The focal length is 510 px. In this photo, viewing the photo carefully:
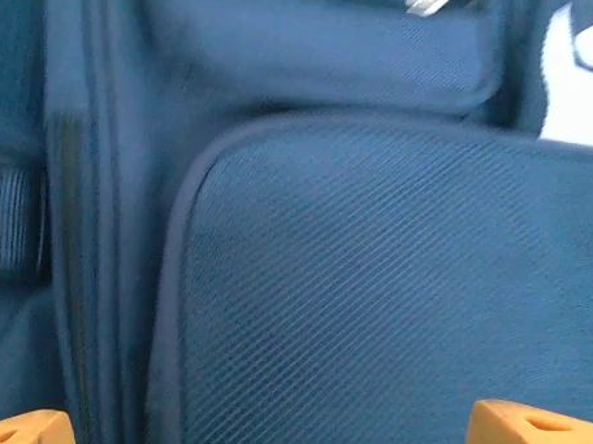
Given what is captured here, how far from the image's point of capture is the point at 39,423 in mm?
80

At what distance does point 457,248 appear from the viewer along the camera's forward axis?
6.04 inches

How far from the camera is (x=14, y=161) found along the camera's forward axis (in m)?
0.16

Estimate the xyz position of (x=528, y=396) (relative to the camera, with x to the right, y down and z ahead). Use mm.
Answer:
(67, 51, 150)

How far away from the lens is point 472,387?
0.476 feet

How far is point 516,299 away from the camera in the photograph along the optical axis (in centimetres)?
15.7

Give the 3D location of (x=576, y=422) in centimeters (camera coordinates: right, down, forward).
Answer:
(4.4, 3.2, 8.1)

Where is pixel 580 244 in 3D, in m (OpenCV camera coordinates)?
(0.090, 0.007, 0.168)

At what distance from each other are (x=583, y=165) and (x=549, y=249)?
0.03m

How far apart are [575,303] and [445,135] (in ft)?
0.22

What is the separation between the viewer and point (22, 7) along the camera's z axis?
17.0 cm

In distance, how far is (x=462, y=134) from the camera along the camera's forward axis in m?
0.16

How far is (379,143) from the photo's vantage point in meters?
0.15

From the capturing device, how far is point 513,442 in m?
0.08
